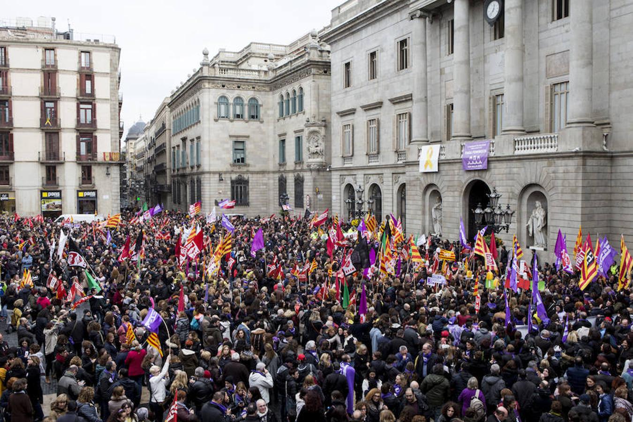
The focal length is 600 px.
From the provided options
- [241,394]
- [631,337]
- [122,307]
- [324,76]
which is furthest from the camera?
[324,76]

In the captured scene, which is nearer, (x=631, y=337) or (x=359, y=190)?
(x=631, y=337)

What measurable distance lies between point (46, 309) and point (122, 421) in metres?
7.26

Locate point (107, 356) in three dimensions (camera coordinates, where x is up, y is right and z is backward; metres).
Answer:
(-2.59, -3.72, -10.72)

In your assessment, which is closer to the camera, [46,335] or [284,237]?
[46,335]

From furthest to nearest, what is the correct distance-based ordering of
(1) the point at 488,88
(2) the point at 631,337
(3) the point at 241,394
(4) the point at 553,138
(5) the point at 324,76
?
(5) the point at 324,76
(1) the point at 488,88
(4) the point at 553,138
(2) the point at 631,337
(3) the point at 241,394

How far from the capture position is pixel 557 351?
462 inches

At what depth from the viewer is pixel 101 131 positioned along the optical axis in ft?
185

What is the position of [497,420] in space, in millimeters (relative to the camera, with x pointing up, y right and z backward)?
(-2979, 2566, -8547)

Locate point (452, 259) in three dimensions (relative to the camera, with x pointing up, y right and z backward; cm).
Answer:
(-158, 448, -1981)

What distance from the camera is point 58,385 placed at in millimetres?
10266

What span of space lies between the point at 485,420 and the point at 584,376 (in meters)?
2.31

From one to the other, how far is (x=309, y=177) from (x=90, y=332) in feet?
130

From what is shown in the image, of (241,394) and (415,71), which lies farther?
(415,71)

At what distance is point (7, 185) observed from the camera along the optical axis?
53.9 meters

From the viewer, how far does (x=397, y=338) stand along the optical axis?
39.3ft

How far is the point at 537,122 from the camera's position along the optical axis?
29016 mm

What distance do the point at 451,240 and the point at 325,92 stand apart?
74.9 ft

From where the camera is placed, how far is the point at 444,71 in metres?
34.8

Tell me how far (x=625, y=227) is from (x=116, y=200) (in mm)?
45180

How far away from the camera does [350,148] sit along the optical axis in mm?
44719

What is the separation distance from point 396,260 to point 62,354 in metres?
13.8

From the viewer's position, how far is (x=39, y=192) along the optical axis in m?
54.8
